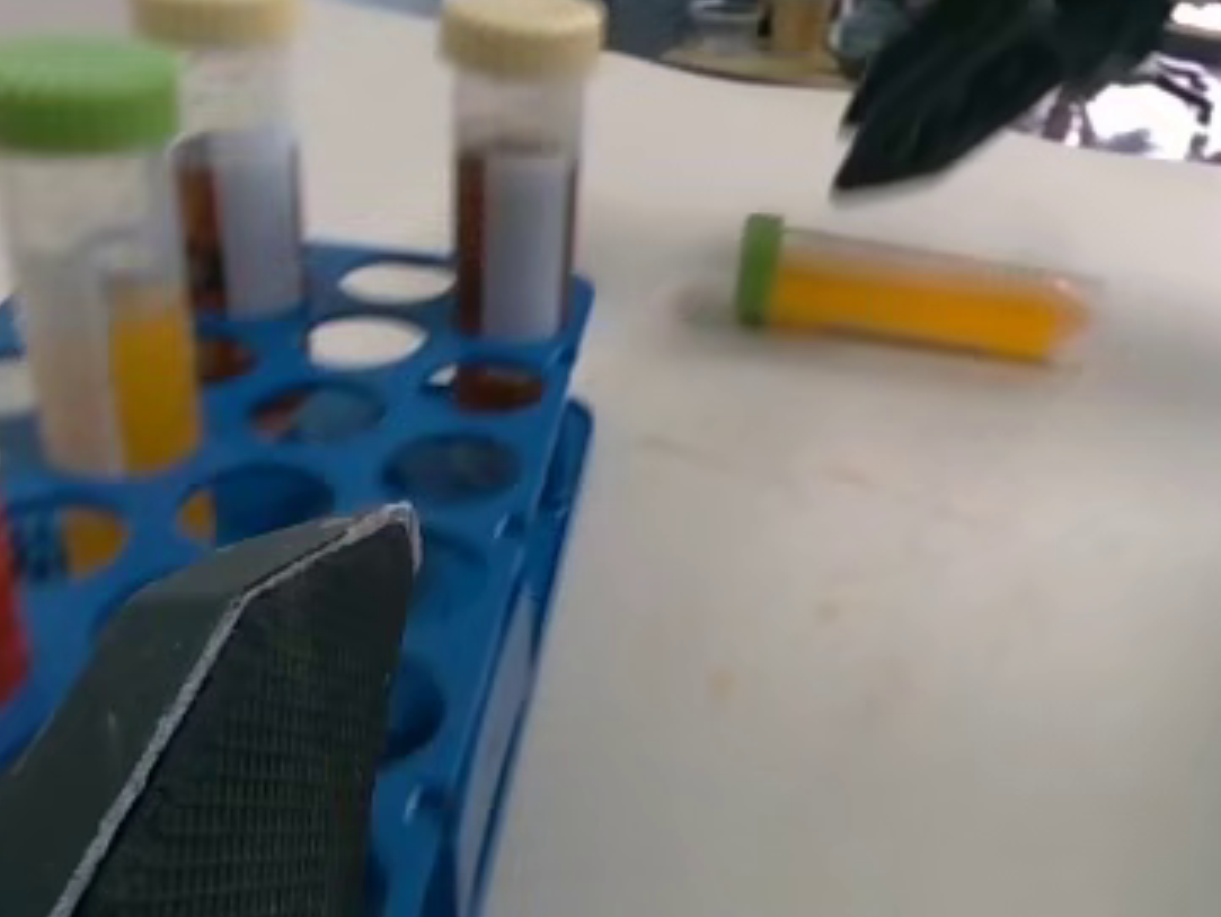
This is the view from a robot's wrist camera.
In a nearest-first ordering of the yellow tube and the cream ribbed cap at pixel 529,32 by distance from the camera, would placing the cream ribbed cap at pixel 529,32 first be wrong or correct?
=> correct
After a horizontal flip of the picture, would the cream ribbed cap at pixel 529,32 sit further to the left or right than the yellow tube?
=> right
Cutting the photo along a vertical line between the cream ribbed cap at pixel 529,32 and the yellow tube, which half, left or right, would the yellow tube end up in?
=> right
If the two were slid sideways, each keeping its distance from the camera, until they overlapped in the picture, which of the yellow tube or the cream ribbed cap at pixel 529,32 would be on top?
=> the cream ribbed cap
